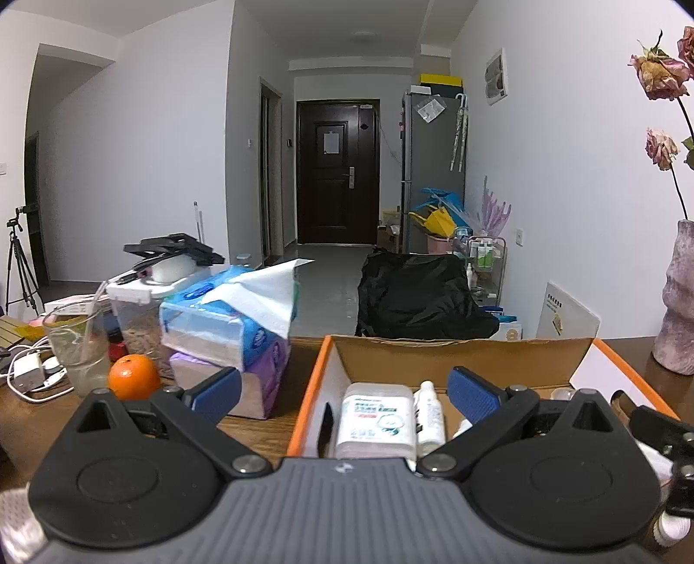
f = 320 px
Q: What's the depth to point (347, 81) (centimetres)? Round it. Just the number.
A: 388
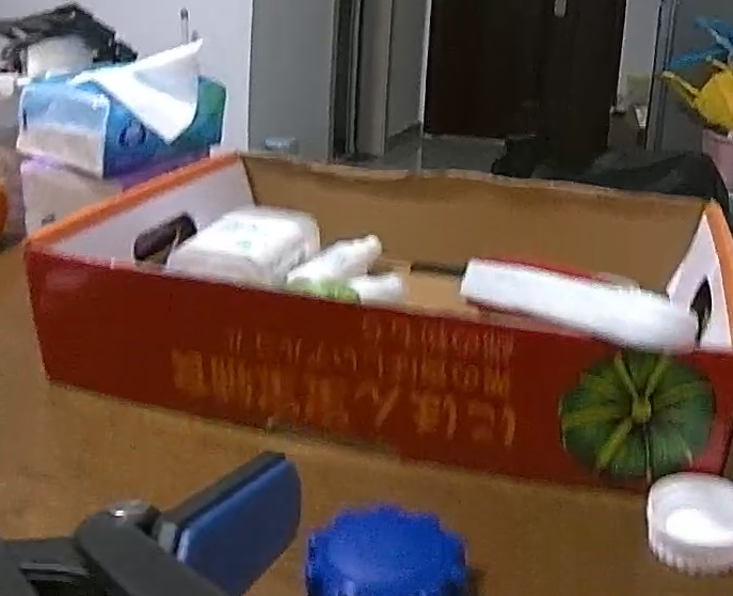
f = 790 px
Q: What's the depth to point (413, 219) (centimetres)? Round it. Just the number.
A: 53
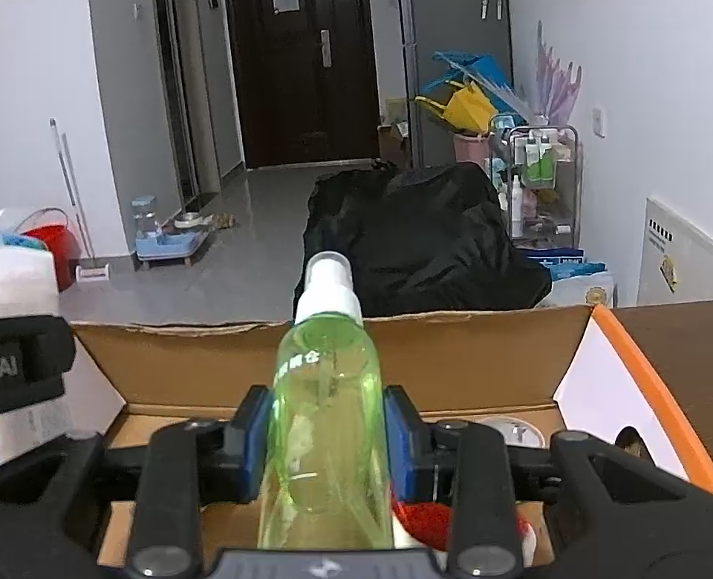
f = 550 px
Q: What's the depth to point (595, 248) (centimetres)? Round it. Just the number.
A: 169
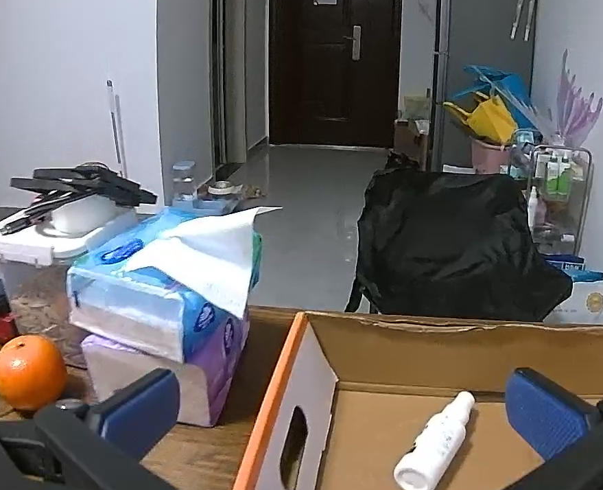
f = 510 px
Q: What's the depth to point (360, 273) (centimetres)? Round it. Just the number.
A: 117
